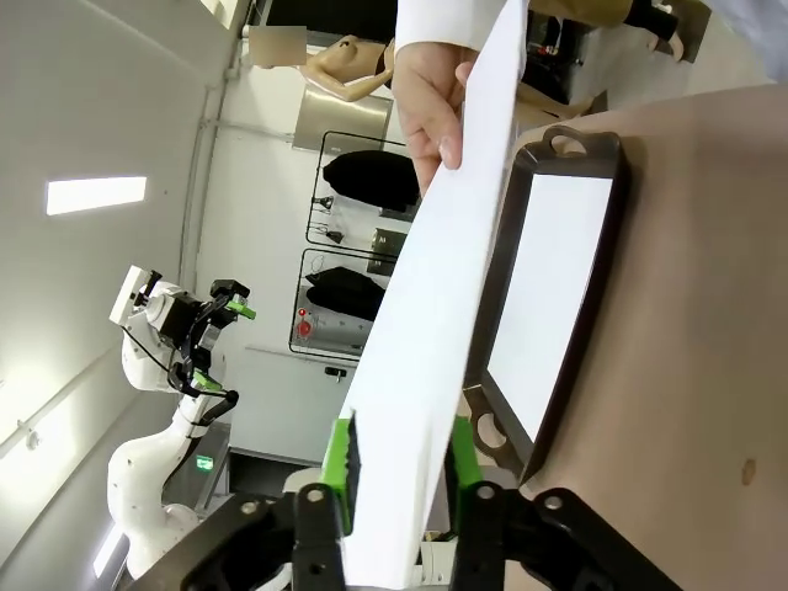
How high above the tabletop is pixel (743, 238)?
Pixel (743, 238) is 0 millimetres above the tabletop.
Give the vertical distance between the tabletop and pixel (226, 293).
Measured up from the tabletop, pixel (226, 293) is at 376 millimetres.
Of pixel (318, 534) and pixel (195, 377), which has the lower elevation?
The one that's lower is pixel (318, 534).
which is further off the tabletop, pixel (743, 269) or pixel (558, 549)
The one that's higher is pixel (558, 549).
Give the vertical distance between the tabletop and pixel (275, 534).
Measured up from the tabletop, pixel (275, 534) is at 253 millimetres.
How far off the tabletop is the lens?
The camera is 249 millimetres above the tabletop.
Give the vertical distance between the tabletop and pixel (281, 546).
Measured up from the tabletop, pixel (281, 546) is at 252 millimetres.
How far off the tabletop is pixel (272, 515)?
Relative to the tabletop, the height of pixel (272, 515) is 255 millimetres.
